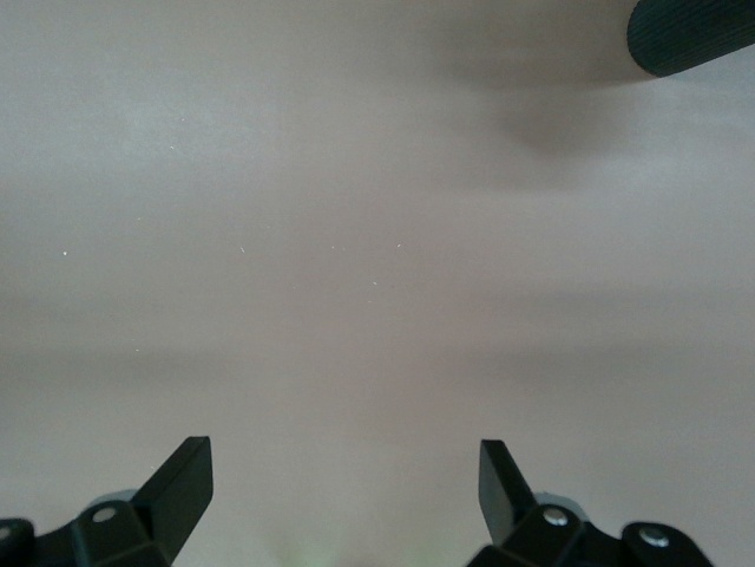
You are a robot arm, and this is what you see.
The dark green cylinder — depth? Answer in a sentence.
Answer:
Seen from the camera, the dark green cylinder lies at a depth of 44.2 centimeters.
